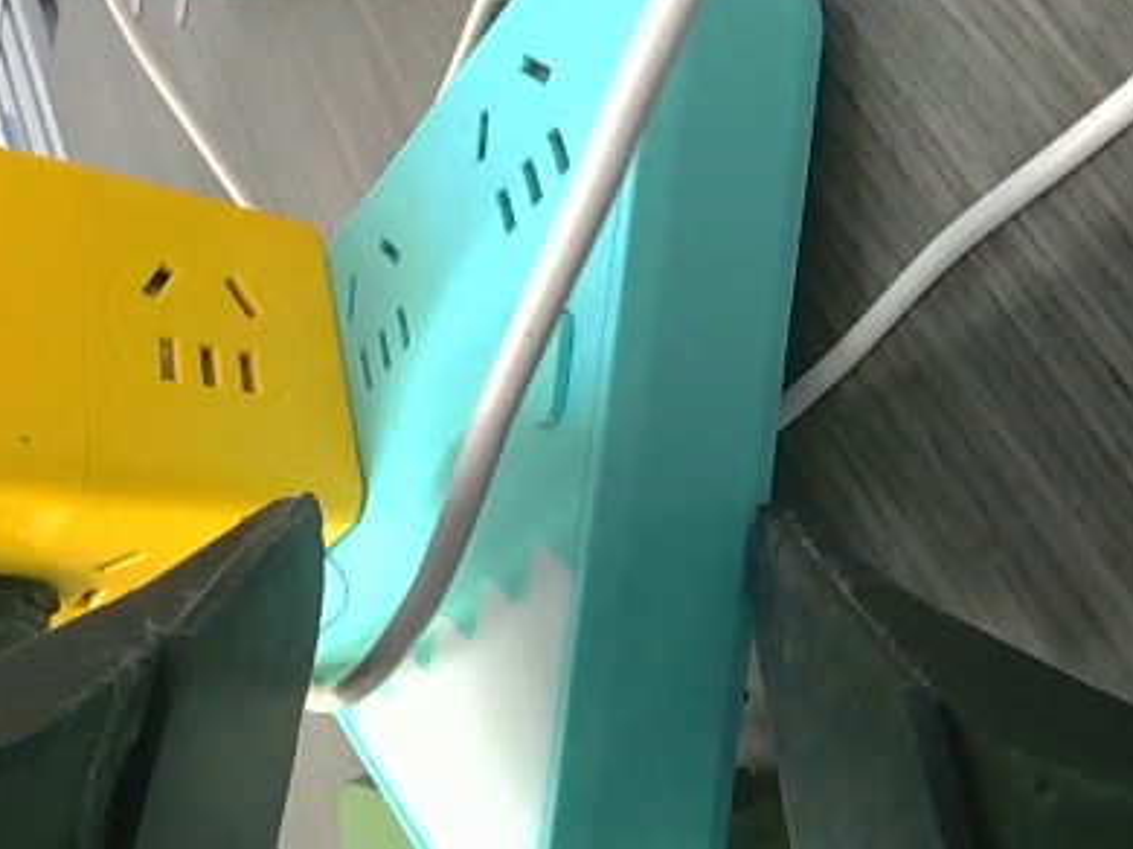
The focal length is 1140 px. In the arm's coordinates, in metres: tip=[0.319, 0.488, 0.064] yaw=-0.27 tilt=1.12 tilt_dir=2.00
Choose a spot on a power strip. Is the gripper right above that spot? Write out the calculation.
Power strip: at (550, 748)
Where the gripper would land: (529, 519)
Error right in the image ≈ 0.016 m
Error up in the image ≈ -0.024 m
Image right, in the arm's axes = (cos(yaw), sin(yaw)) = (cos(-0.27), sin(-0.27)) = (0.964, -0.267)
Image up, in the arm's axes = (-sin(yaw), cos(yaw)) = (0.267, 0.964)
Move = error right * image right + error up * image up = 0.016 * (0.964, -0.267) + (-0.024) * (0.267, 0.964) = (0.009, -0.027) m
Target = tip + move = (0.319, 0.488) + (0.009, -0.027) = (0.328, 0.461) m
Length of the move = sqrt(0.009^2 + (-0.027)^2) = 0.028 m
Lined up (within 0.02 m)? 0.028 >= 0.02, so no
